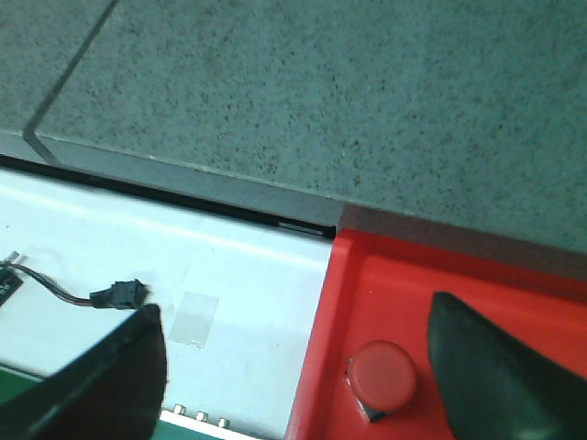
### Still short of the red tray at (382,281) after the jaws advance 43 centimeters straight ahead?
no

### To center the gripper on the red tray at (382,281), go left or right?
right

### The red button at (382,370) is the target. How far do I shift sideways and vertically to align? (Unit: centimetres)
right: 4.7 centimeters, down: 10.2 centimeters

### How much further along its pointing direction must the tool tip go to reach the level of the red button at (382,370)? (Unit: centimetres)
10.8 centimeters

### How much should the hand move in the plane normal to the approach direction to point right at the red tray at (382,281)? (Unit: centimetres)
right: 6.8 centimeters, down: 10.8 centimeters

